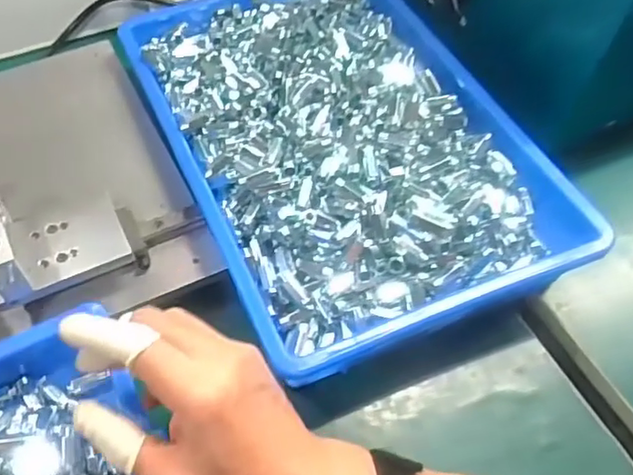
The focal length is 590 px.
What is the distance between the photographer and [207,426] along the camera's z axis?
0.271 meters

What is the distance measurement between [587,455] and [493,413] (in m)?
0.058

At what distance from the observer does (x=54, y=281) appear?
14.53 inches

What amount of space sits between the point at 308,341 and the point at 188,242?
11.5 centimetres

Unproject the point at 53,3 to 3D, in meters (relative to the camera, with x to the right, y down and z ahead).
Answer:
(-0.261, -0.231, 0.568)

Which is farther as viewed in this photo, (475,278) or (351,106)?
(351,106)

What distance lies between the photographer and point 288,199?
0.430m

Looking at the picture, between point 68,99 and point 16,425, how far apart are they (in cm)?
28.8

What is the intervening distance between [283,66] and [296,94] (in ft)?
0.091

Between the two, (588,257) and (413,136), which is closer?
(588,257)

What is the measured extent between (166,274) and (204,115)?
0.128 metres

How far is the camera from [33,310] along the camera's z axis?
0.392 m

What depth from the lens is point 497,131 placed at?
1.557ft

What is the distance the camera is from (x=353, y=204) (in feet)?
1.386

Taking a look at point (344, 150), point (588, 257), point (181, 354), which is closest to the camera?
point (181, 354)

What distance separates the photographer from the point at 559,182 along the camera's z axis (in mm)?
444

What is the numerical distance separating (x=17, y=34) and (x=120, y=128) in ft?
0.629

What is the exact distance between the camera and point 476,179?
45.1 cm

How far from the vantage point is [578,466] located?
1.264 ft

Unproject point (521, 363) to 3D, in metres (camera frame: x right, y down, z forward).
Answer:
(0.140, 0.088, 0.427)

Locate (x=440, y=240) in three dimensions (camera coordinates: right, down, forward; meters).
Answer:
(0.083, 0.002, 0.418)

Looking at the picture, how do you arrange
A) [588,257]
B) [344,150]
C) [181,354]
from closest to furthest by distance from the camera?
[181,354] < [588,257] < [344,150]

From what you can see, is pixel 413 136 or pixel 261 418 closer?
pixel 261 418
